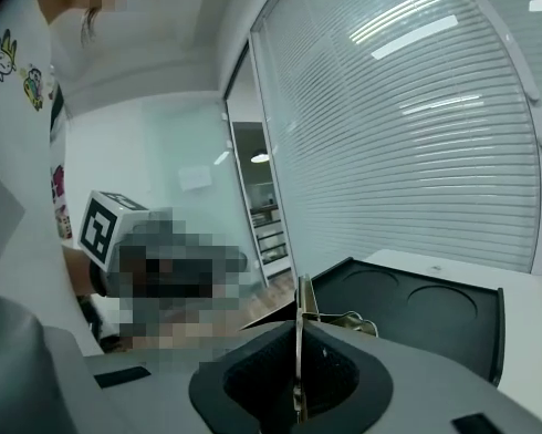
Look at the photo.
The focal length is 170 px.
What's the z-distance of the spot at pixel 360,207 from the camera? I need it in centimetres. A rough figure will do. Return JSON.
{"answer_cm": 54}
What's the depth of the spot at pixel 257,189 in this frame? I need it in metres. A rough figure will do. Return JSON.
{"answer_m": 2.19}
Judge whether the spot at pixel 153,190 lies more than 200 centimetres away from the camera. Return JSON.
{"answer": false}
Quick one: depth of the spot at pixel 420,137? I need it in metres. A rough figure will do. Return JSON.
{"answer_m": 0.31}
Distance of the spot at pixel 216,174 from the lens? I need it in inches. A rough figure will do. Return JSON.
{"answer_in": 69}
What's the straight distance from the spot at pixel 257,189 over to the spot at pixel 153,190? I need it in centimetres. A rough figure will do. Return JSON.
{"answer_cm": 120}
